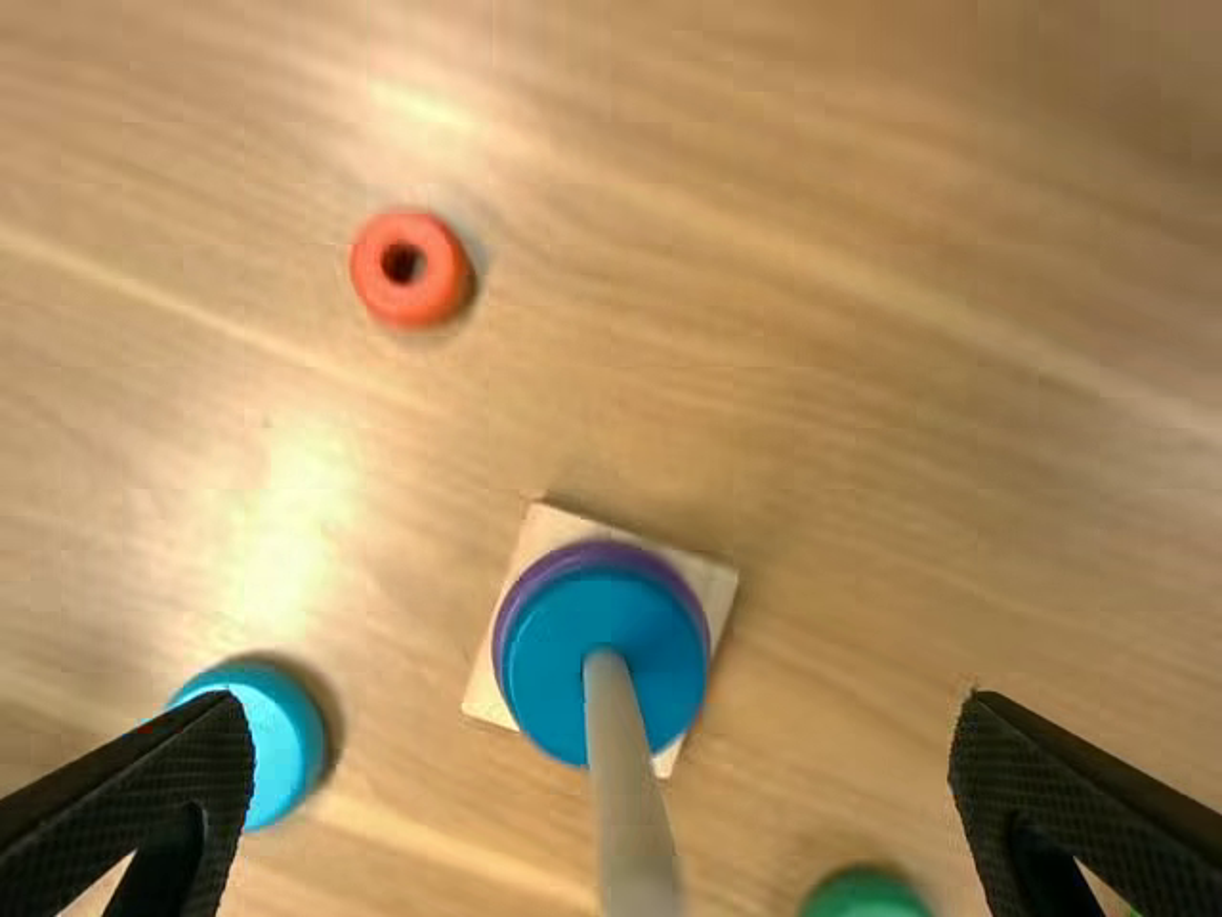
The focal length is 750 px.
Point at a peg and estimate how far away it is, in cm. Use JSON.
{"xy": [625, 784], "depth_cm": 14.4}
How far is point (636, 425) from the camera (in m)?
0.298
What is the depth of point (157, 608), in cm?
29.2
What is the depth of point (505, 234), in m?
0.295
